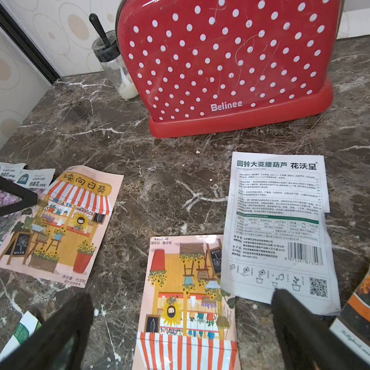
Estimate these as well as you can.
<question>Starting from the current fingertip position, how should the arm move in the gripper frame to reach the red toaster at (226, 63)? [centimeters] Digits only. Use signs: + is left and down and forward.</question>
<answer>(-5.1, -9.7, +21.4)</answer>
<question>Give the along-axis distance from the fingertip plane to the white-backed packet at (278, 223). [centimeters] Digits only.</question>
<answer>13.3</answer>
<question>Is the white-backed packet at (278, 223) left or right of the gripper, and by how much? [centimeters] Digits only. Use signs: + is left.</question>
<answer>-11.1</answer>
